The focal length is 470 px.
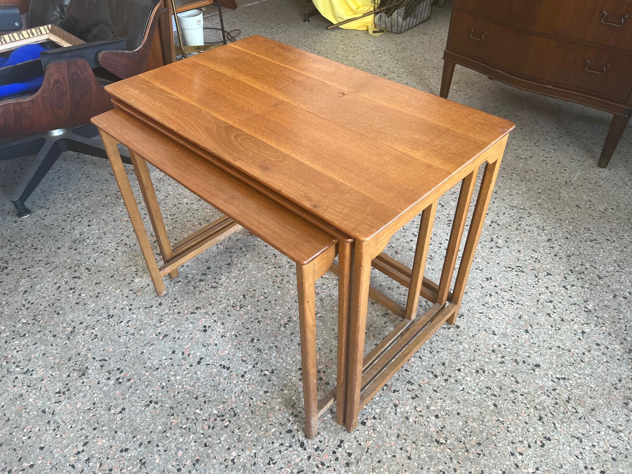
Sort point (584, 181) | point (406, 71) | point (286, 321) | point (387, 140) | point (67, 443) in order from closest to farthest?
point (387, 140)
point (67, 443)
point (286, 321)
point (584, 181)
point (406, 71)

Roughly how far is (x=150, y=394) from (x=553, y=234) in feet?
4.76

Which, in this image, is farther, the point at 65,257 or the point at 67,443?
the point at 65,257

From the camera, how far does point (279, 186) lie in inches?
33.1

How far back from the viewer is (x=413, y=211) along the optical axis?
0.83m

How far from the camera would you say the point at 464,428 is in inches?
45.1

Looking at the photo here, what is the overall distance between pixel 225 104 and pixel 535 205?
51.8 inches

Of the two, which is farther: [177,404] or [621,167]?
[621,167]

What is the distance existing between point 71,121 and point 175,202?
479 millimetres

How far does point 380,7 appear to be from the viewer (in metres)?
3.40

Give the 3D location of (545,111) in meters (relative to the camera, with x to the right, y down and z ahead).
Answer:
(1.18, -0.65, 2.41)

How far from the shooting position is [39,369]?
4.29 ft

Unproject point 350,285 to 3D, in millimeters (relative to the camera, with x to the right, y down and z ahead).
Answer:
(64, 88, 846)

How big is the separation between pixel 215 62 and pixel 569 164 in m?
1.59

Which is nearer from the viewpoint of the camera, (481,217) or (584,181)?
(481,217)

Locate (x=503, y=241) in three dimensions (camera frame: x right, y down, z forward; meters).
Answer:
(0.68, 0.02, 1.68)

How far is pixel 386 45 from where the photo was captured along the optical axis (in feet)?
10.3

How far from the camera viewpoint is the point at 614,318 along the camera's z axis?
1.40 meters

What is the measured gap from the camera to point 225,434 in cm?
114

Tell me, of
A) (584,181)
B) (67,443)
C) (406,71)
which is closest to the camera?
(67,443)

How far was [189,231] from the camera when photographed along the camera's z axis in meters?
1.75

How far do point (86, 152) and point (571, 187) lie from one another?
6.67ft

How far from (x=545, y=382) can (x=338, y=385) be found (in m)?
0.59
